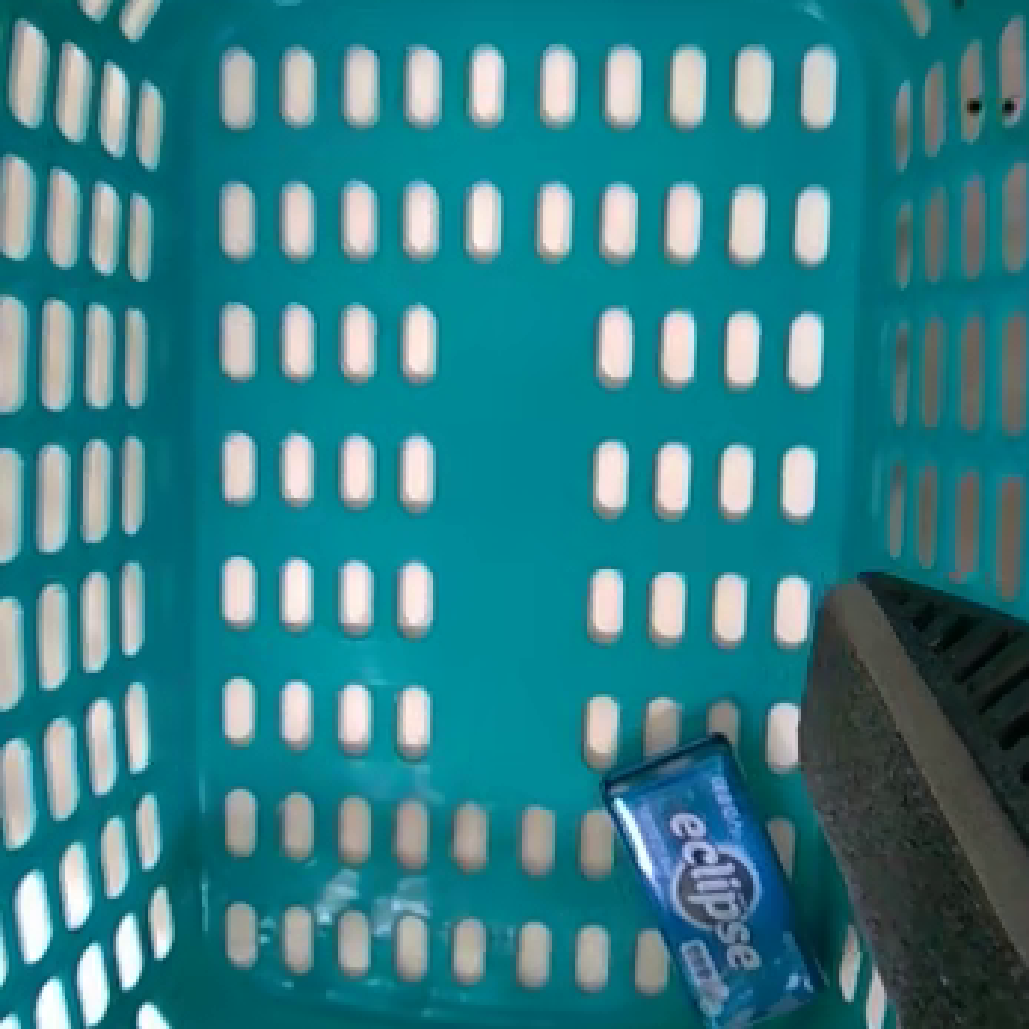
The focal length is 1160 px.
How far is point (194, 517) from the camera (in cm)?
34.5
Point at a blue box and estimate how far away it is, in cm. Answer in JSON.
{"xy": [683, 808], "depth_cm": 32.4}
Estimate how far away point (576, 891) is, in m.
0.352
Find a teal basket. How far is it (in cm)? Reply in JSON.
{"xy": [386, 274], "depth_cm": 33.6}
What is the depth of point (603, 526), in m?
0.340
